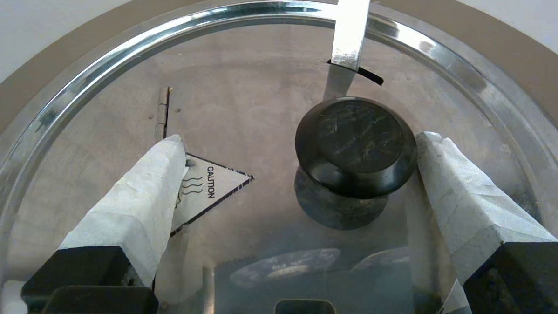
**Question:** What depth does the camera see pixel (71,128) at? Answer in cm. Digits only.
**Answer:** 15.3

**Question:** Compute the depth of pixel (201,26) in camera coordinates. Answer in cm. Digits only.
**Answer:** 18.7

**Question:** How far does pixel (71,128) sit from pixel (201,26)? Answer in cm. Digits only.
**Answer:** 9.5

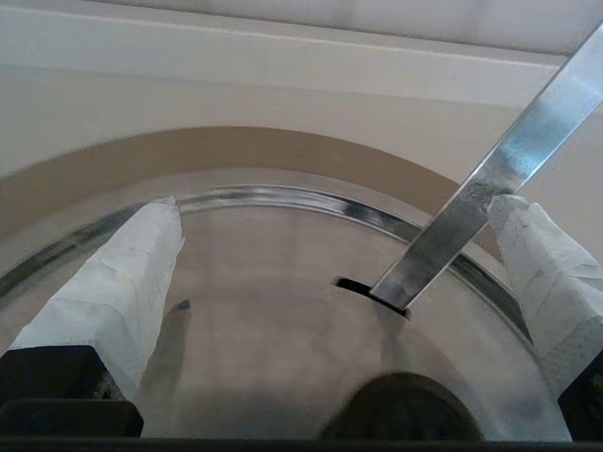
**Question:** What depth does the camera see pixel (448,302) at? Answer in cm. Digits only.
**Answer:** 13.1

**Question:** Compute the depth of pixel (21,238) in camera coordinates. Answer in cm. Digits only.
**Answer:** 15.9

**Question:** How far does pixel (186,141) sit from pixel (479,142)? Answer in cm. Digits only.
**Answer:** 17.9

